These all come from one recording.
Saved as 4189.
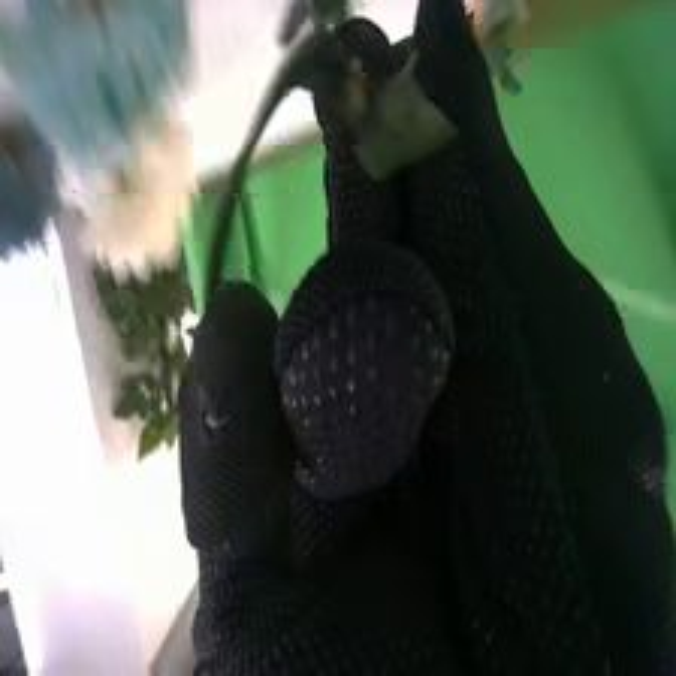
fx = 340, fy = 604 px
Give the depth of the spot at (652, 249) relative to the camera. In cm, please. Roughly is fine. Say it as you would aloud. ninety-four centimetres
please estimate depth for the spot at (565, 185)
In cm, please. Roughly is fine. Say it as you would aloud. ninety-six centimetres
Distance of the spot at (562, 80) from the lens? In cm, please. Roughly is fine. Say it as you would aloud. ninety centimetres
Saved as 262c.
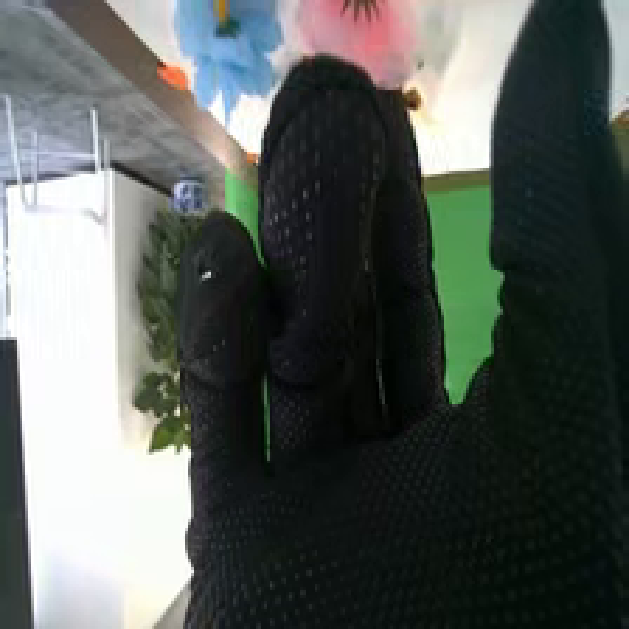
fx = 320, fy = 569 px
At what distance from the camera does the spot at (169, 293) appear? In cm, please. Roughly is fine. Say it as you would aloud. two hundred fifty centimetres
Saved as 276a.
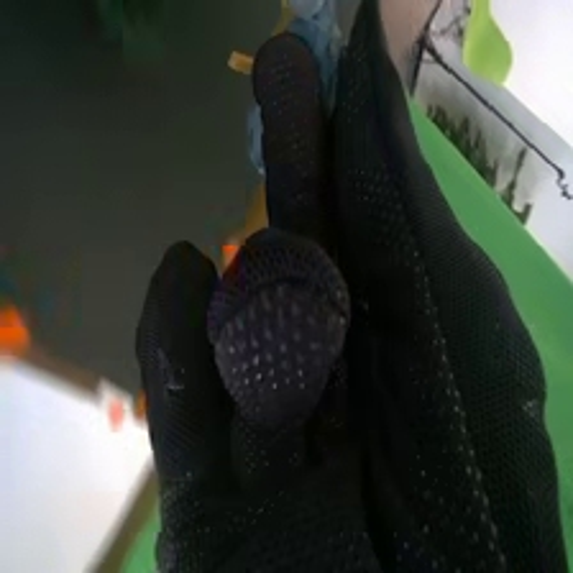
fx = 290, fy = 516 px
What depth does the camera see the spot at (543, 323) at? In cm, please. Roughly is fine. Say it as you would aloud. ninety-four centimetres
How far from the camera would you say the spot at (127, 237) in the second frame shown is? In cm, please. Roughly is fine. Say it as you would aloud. two hundred forty-three centimetres
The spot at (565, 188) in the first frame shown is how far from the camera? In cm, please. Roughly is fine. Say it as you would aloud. ninety-six centimetres
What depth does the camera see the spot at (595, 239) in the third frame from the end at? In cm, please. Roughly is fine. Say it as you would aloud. ninety-seven centimetres
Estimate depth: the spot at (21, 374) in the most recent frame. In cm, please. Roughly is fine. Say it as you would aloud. seventeen centimetres
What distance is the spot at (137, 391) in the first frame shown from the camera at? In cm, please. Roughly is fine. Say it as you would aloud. two hundred forty-three centimetres
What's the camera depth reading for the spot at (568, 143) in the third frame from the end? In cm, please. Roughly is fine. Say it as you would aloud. ninety-three centimetres
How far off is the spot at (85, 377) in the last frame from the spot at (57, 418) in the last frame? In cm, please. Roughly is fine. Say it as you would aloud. two centimetres
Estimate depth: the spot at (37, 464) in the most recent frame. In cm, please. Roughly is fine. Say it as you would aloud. twenty centimetres
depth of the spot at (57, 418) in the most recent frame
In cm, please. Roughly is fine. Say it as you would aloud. twenty centimetres
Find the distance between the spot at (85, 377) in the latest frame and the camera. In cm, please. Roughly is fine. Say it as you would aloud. twenty-one centimetres
